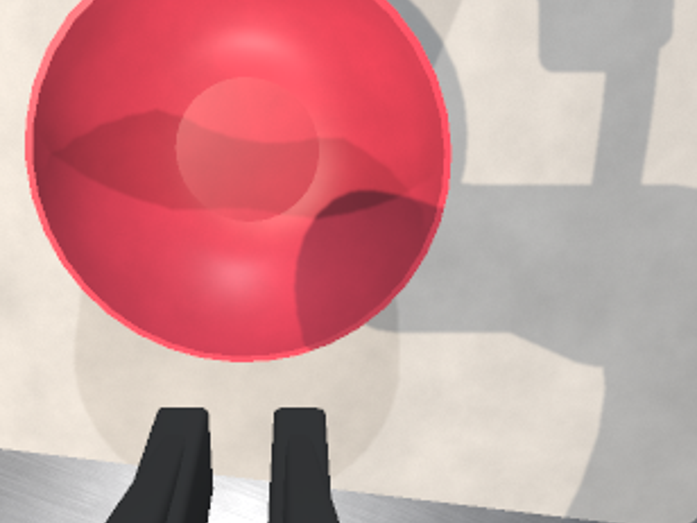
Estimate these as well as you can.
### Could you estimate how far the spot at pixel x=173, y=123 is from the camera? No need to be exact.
305 millimeters

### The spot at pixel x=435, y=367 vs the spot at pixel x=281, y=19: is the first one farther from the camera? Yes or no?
Yes

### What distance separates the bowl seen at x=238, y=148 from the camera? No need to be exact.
313 millimeters

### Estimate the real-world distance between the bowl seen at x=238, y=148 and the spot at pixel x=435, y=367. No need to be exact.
168 millimeters

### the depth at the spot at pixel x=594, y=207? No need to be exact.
346 millimeters

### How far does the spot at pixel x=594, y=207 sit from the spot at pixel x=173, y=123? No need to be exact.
223 millimeters

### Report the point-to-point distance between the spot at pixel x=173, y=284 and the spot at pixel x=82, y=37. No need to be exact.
119 millimeters

